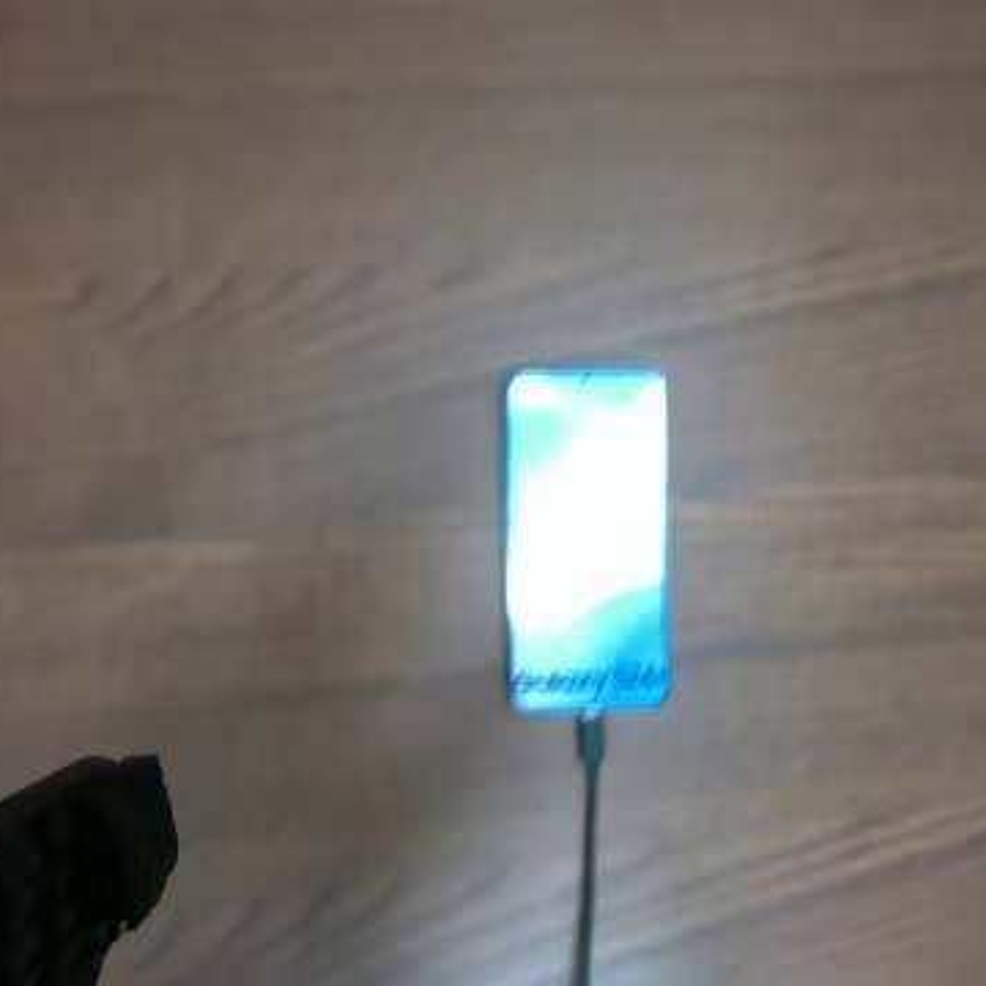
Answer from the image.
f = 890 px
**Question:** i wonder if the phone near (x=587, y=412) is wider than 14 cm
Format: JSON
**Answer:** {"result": false}

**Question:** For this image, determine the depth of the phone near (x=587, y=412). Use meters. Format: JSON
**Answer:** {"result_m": 0.419}

